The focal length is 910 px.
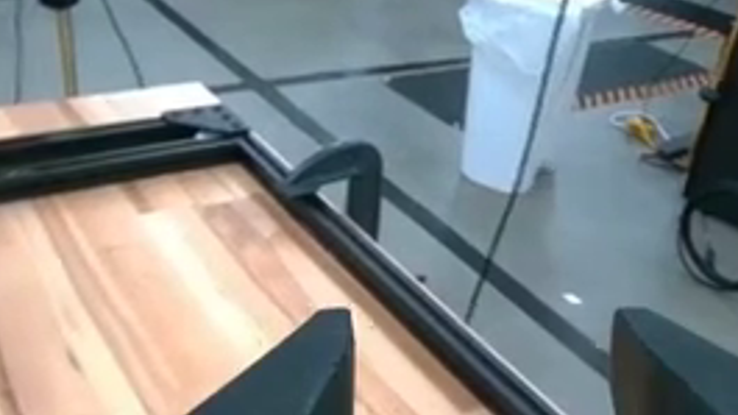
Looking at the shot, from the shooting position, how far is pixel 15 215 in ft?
2.267

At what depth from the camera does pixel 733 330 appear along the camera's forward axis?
83.52 inches

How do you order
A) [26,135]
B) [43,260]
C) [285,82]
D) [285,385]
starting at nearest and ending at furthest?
[285,385]
[43,260]
[26,135]
[285,82]

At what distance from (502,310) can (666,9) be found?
2.586 m

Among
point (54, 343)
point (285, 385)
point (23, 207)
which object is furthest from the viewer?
point (23, 207)

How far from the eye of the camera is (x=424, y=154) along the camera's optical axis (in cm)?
282.2

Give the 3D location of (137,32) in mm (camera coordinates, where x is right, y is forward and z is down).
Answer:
(-893, 3520, -683)

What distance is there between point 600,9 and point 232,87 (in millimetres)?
1314

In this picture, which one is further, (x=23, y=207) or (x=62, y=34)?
(x=62, y=34)

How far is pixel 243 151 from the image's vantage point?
0.799 m

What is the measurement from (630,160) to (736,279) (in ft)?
2.421

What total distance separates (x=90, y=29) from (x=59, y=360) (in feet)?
10.371

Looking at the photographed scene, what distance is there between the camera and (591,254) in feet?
7.748

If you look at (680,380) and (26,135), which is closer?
(680,380)

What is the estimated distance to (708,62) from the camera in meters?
3.881

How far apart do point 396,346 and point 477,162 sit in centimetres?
209.1

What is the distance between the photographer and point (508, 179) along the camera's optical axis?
2.597 meters

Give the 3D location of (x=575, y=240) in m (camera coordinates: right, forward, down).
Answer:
(0.563, 2.428, 0.090)

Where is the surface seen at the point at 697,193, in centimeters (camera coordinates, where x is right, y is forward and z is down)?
(92.6, 248.5, -4.0)

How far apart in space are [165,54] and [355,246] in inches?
111.42

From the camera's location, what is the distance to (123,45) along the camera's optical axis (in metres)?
3.244

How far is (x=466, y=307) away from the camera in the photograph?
6.909 feet

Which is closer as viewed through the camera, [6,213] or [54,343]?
[54,343]
